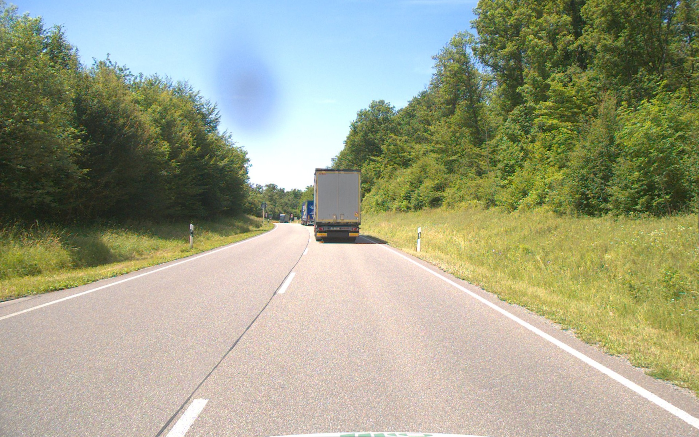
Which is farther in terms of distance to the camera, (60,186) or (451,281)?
(60,186)

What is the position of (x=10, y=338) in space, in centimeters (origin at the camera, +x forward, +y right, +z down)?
(737, -432, 147)

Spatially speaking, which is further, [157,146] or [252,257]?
[157,146]

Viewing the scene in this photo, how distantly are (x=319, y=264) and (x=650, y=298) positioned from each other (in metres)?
9.69

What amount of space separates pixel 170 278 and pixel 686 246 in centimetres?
1226

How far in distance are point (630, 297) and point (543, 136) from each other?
28.4 meters

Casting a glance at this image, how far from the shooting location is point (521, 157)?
3992cm

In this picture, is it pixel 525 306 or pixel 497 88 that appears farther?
pixel 497 88

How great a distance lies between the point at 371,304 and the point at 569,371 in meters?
4.74

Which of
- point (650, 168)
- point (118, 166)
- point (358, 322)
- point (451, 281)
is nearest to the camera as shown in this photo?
point (358, 322)

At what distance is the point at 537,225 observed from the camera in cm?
2583

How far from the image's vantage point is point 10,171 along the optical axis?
2425 centimetres

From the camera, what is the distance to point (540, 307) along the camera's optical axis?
9967mm

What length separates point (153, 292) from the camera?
38.3 feet

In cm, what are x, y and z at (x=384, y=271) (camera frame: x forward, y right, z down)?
(1616, 81, 149)

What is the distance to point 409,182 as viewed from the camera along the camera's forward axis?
2678 inches

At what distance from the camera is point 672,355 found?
6524 millimetres

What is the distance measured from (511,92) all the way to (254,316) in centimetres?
4234

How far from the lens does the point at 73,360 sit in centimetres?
617

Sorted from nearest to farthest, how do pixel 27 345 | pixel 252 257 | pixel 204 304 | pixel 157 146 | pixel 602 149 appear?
pixel 27 345 → pixel 204 304 → pixel 252 257 → pixel 602 149 → pixel 157 146

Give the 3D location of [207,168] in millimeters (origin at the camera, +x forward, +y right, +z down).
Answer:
(50290, -12633, -3818)

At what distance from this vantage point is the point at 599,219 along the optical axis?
22.3 m

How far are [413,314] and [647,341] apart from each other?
3288mm
